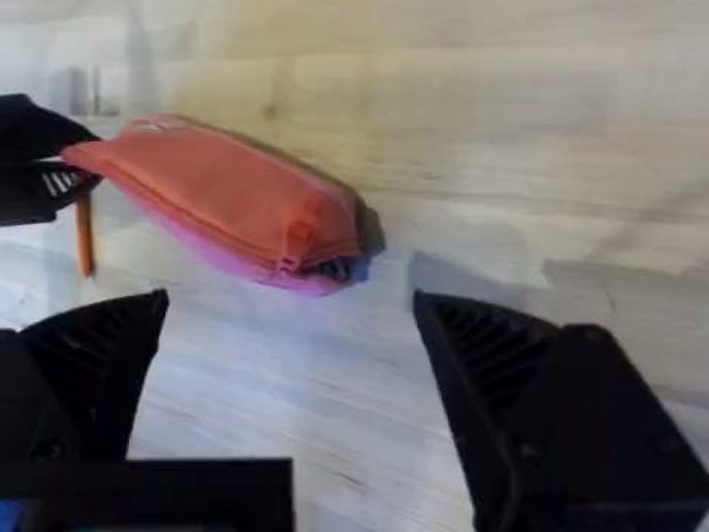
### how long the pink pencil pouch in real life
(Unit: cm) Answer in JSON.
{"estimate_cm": 19.0}

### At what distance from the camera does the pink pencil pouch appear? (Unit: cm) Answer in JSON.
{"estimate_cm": 32.3}

